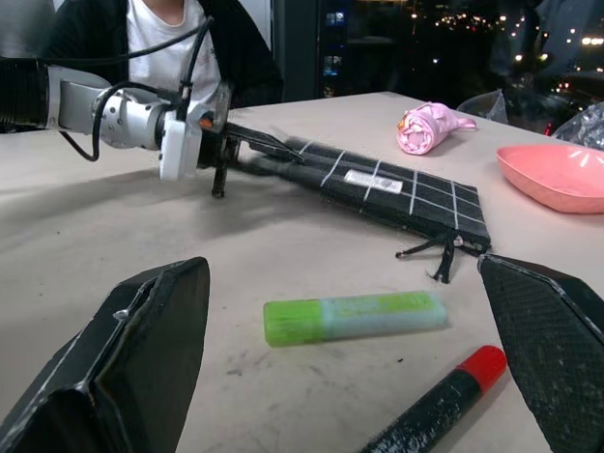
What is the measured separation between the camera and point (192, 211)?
1.219ft

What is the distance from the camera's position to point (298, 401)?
19.5 centimetres

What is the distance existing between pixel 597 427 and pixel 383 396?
0.147 metres

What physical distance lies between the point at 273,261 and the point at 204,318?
0.208m

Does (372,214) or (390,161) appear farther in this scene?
(390,161)

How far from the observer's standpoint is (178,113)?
30.1 cm

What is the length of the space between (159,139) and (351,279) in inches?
7.92

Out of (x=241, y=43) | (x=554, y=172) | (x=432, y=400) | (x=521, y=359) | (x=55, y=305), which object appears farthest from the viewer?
(x=241, y=43)

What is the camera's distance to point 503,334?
90 millimetres

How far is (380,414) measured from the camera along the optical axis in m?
0.189

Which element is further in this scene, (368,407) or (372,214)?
(372,214)

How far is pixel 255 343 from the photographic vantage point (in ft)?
0.748

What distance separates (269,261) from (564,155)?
388 mm

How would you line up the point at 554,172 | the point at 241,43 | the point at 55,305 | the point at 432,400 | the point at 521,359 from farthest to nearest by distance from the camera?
the point at 241,43 > the point at 554,172 > the point at 55,305 > the point at 432,400 > the point at 521,359

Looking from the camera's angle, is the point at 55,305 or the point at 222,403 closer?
the point at 222,403

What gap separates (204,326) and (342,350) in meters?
0.149

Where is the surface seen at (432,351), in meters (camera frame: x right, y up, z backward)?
(0.077, -0.074, -0.224)

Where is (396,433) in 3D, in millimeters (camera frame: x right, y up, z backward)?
(43, -93, -169)

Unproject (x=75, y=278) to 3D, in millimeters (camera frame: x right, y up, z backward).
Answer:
(-168, -39, -280)

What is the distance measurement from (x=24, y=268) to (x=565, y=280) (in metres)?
0.345

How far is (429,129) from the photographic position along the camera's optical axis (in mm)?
501

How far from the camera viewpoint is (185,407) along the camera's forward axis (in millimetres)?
76

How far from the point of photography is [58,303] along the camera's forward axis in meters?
0.256
